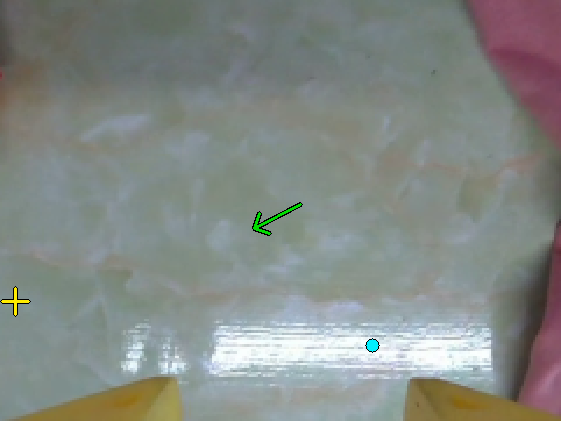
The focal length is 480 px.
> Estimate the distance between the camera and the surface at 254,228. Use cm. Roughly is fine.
21 cm.
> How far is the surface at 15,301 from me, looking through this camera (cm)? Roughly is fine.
21 cm.
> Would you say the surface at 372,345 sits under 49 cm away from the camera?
Yes.
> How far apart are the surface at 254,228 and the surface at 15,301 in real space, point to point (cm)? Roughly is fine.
11 cm.
